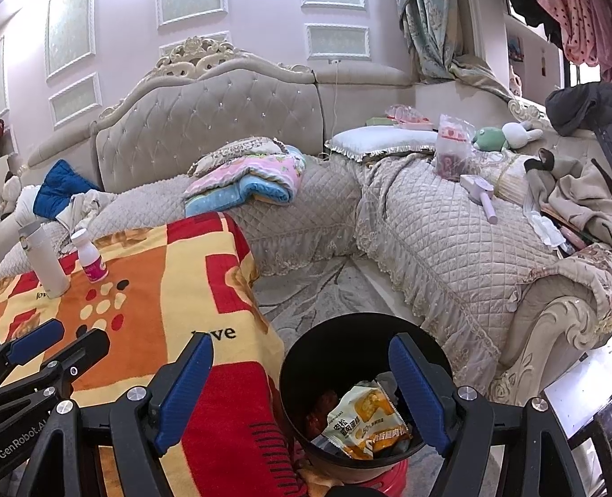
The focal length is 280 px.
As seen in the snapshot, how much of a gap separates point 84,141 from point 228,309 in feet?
6.248

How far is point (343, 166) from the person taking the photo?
1.360 meters

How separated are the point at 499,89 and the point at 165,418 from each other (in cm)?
175.7

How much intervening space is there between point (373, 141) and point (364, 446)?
1.372 m

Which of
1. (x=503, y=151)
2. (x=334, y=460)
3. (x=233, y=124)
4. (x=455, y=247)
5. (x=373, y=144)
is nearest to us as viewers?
(x=334, y=460)

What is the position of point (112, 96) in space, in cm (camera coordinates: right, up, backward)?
(-133.0, 109.6, -135.4)

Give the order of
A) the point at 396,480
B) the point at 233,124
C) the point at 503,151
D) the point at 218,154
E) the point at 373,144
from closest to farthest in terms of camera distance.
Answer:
the point at 396,480, the point at 503,151, the point at 218,154, the point at 373,144, the point at 233,124

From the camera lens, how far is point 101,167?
1403 millimetres

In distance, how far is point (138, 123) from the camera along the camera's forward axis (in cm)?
131.0

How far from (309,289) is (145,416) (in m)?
1.090

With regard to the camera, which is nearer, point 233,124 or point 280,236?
point 280,236

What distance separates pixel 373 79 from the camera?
1.614 metres

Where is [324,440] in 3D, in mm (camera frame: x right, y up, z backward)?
(27, -261, -310)

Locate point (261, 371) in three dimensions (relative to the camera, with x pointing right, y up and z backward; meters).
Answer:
(-0.050, -0.138, -0.286)

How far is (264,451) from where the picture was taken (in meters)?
0.196

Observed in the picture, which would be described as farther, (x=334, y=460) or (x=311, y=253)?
(x=311, y=253)

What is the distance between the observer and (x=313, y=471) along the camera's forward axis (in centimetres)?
20.8

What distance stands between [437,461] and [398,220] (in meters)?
0.797

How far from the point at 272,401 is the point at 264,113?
156.8cm

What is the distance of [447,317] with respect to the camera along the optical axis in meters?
0.697

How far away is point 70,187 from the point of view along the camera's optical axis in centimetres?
128.9

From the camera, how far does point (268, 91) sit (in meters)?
1.445

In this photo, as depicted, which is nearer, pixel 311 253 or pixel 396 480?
pixel 396 480
